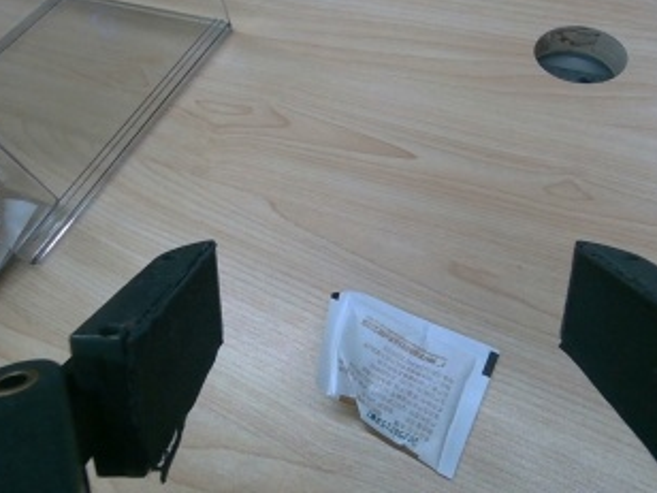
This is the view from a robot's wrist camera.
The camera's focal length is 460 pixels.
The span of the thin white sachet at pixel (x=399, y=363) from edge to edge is 6.1cm.
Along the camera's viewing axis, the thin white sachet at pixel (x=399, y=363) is 17.4cm out.
